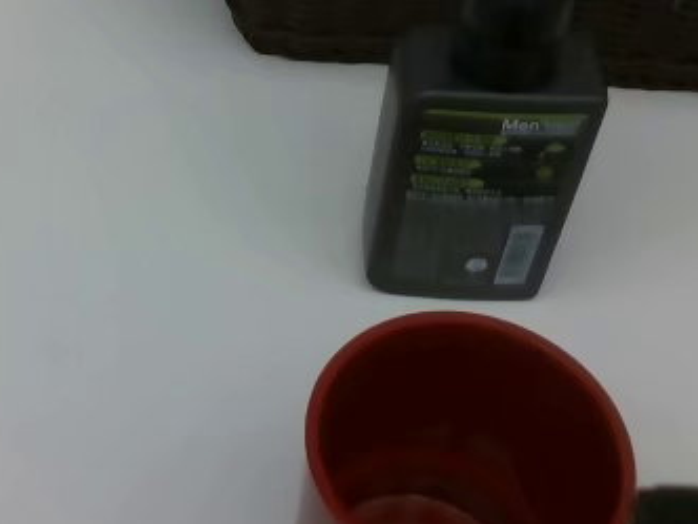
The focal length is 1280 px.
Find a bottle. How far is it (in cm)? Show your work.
Location: (495, 99)
Edge pixels: (385, 102), (591, 142)
Size in the image = √((591 - 385)² + (142 - 102)²) = 210 px
True size ≈ 6.6 cm
Distance = focal length · true size / size in the image = 1280 · 6.6 / 210 = 40.2 cm
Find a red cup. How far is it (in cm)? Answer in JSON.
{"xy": [471, 485], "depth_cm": 40.4}
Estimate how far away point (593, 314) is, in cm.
46.9
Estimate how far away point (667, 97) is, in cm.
54.3
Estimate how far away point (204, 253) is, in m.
0.486
